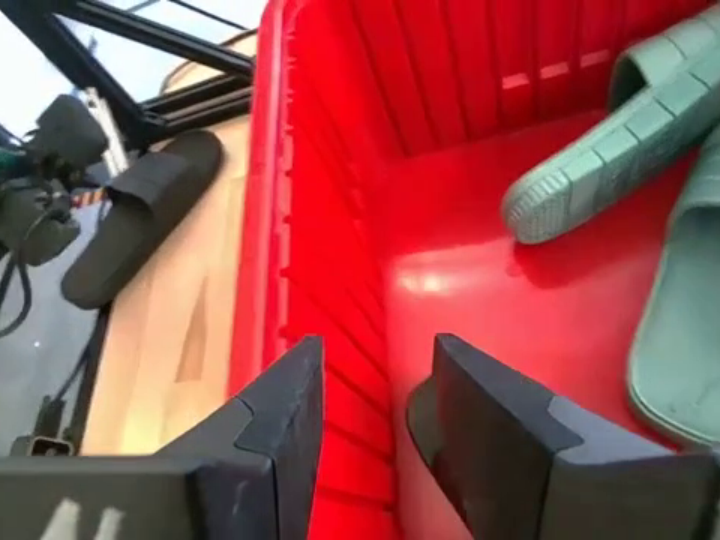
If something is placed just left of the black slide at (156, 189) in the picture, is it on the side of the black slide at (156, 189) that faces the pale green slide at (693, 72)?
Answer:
no
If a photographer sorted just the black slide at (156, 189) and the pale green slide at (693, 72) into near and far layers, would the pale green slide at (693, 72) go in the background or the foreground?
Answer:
the foreground
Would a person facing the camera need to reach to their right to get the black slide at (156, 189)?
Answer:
yes
